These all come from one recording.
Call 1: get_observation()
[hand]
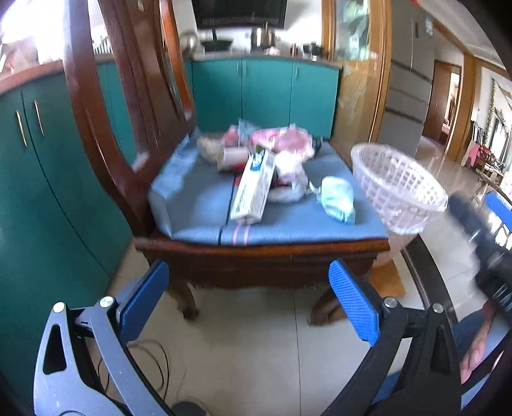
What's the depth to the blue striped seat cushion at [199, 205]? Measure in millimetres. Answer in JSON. {"value_mm": 329}
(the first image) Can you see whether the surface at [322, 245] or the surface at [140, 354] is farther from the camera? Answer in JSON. {"value": "surface at [140, 354]"}
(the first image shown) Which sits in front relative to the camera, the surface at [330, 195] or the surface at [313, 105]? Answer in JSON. {"value": "surface at [330, 195]"}
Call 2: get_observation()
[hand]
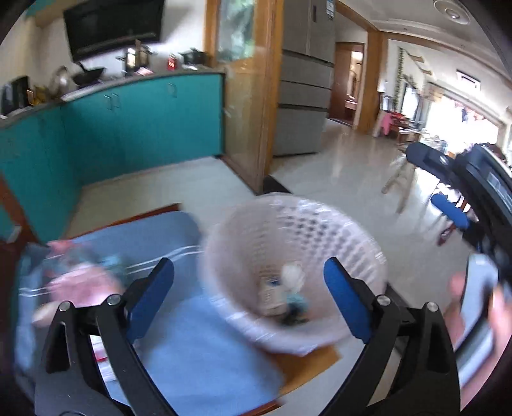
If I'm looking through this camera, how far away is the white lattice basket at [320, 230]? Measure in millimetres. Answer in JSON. {"value_mm": 379}
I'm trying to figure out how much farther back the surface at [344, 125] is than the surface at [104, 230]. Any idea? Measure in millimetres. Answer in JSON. {"value_mm": 3285}
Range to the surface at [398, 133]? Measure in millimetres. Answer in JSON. {"value_mm": 2875}
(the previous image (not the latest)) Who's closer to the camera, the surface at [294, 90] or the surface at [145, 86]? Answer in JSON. {"value": "surface at [145, 86]"}
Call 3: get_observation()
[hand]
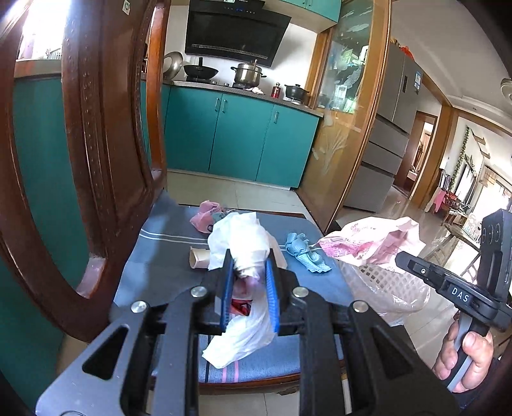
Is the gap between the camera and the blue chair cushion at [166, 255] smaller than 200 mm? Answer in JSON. {"value": false}
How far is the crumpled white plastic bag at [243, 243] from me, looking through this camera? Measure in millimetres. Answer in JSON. {"value_mm": 108}
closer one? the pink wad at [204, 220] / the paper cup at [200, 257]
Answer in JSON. {"value": "paper cup"}
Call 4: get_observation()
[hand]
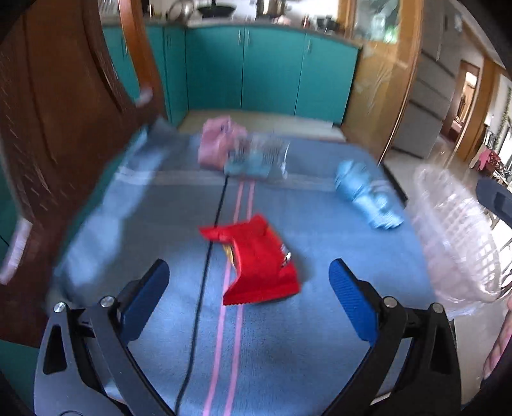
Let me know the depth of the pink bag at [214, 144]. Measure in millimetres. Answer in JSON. {"value_mm": 244}
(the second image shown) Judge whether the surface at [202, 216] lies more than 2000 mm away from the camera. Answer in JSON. {"value": false}
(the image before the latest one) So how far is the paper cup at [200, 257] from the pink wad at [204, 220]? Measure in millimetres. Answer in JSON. {"value_mm": 111}
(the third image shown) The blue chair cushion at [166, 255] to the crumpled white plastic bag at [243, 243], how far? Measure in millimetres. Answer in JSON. {"value_mm": 267}
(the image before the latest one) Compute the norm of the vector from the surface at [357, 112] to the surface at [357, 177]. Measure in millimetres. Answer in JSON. {"value_mm": 741}
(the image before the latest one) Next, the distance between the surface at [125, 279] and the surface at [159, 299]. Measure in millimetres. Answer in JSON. {"value_mm": 66}
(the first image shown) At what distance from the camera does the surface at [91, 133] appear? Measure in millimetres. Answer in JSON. {"value_mm": 158}
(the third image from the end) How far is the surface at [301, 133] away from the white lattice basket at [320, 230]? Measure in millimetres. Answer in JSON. {"value_mm": 1531}
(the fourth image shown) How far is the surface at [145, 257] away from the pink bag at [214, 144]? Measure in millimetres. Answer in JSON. {"value_mm": 161}
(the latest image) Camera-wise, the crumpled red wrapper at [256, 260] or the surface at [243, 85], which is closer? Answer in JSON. {"value": "crumpled red wrapper at [256, 260]"}
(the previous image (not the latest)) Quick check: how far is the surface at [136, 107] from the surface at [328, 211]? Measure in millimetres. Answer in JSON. {"value_mm": 1302}
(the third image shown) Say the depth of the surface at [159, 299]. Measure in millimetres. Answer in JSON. {"value_mm": 244}
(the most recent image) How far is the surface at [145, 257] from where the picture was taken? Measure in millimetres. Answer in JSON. {"value_mm": 167}
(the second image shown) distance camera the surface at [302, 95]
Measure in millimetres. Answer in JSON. {"value_mm": 1461}
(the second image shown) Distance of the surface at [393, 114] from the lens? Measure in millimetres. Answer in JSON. {"value_mm": 2816}
